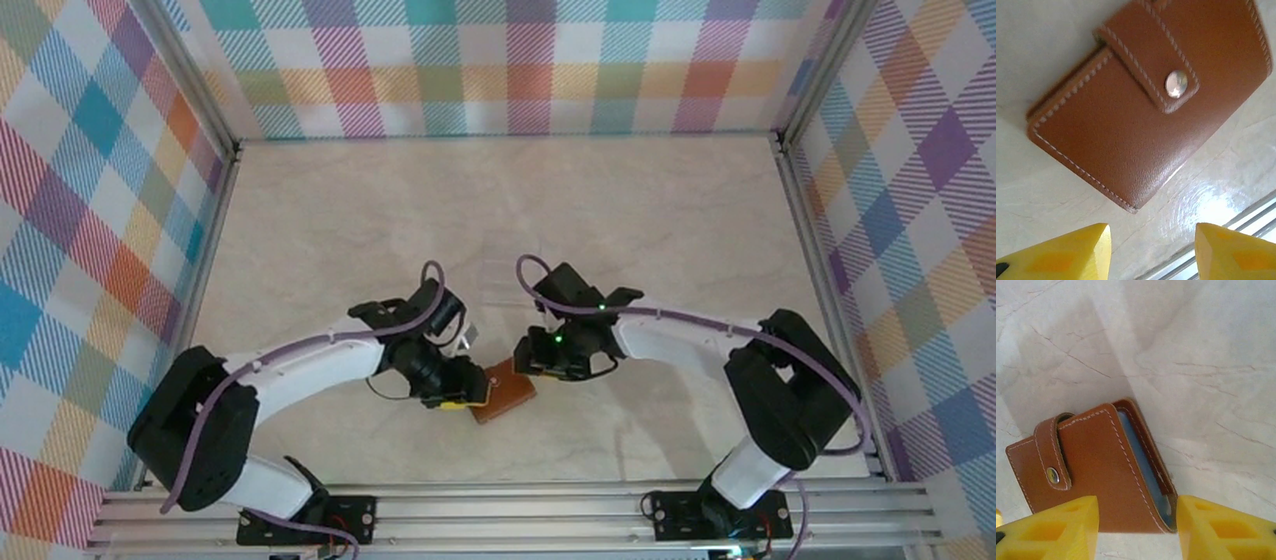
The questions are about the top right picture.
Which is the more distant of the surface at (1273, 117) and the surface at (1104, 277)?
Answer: It's the surface at (1273, 117).
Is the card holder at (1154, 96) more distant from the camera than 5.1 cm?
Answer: yes
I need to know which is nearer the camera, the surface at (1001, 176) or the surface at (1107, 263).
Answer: The surface at (1107, 263), it seems.
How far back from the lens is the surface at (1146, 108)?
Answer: Around 9.9 cm.
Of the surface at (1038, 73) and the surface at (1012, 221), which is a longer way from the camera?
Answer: The surface at (1012, 221), I'd say.
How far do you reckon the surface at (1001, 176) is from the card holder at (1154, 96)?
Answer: Roughly 7.2 cm.
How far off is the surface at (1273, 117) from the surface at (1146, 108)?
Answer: That's roughly 13.1 cm.
